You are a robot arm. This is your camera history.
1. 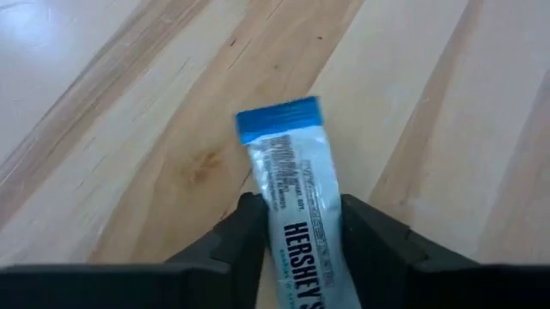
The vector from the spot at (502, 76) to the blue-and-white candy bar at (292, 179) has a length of 105 mm.
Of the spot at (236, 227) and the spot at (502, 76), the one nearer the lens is the spot at (236, 227).
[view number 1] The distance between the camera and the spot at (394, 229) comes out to 75 mm.
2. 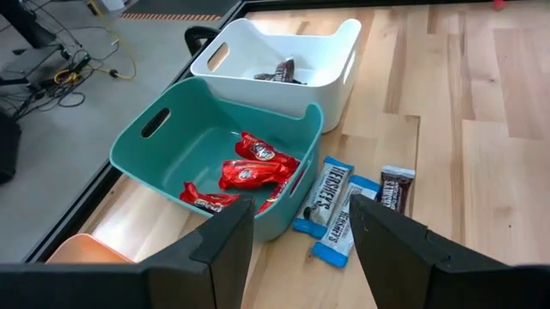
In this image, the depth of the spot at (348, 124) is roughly 351 mm.
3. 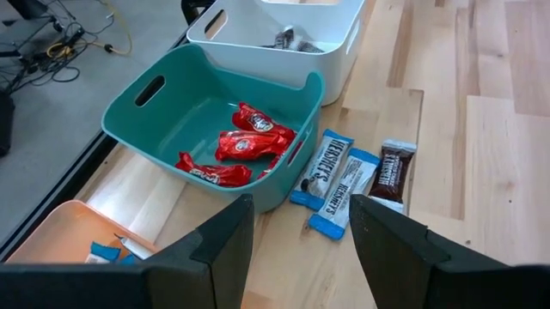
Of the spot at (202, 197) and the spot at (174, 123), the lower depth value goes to the spot at (202, 197).
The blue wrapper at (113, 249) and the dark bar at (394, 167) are 273 mm apart.
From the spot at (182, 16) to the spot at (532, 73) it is 2574 mm.
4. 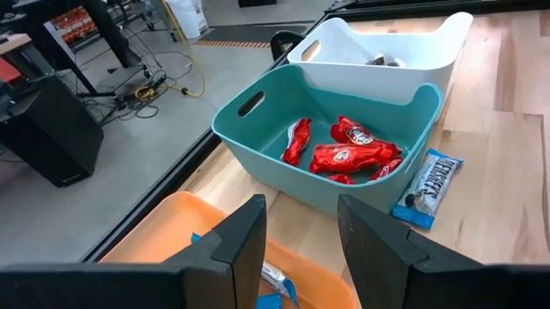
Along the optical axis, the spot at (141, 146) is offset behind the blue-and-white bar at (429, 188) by 1852 mm.
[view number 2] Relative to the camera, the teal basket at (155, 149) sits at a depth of 335 mm.
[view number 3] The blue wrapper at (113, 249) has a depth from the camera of 254 mm.
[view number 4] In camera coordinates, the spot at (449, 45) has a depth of 343 mm.
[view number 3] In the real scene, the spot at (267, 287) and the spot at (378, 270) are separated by 174 mm, point to point.
